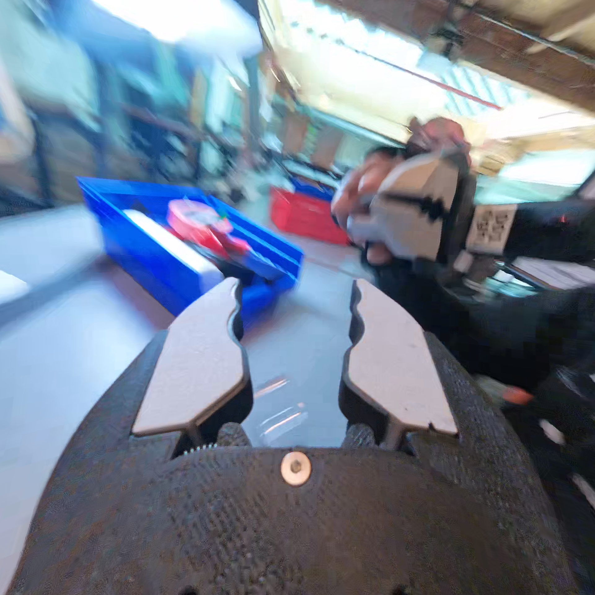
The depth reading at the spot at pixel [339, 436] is 26.5 cm.
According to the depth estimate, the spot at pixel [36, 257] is 36.1 cm from the camera.
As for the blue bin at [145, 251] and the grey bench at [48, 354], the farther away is the blue bin.
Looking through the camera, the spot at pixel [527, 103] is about 396.8 cm away.
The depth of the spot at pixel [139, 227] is 32.3 cm.
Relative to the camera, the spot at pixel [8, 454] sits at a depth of 17.9 cm.
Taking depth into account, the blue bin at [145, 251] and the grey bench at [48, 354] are 15.6 cm apart.
